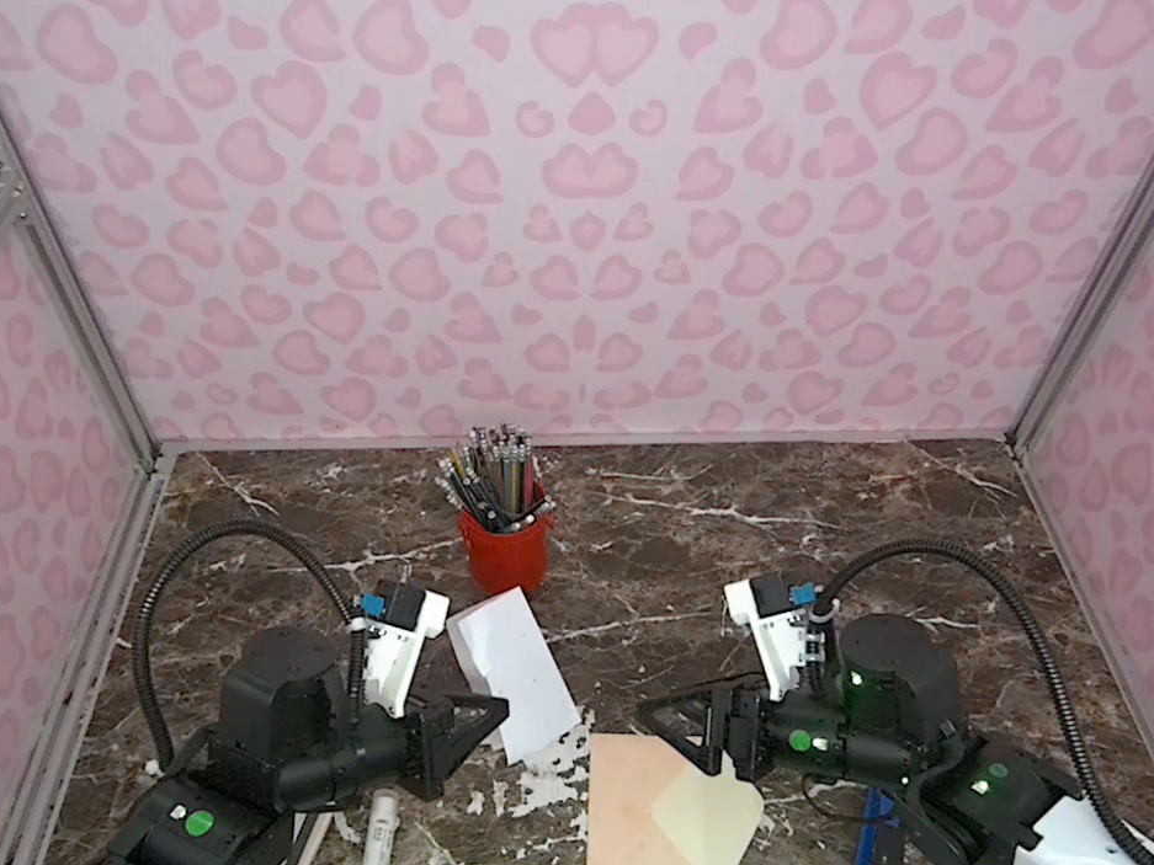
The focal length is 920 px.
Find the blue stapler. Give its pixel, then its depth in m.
(859, 864), 0.869 m
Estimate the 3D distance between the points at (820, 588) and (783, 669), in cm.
6.7
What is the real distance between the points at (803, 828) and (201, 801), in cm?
59.3
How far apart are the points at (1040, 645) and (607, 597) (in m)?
0.563
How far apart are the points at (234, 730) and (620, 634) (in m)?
0.562
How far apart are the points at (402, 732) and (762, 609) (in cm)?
27.6
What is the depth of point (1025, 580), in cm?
108.4
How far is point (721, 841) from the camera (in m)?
0.878
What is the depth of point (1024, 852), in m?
0.534
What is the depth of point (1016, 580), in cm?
108.2
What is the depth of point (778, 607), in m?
0.681
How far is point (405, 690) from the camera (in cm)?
63.8
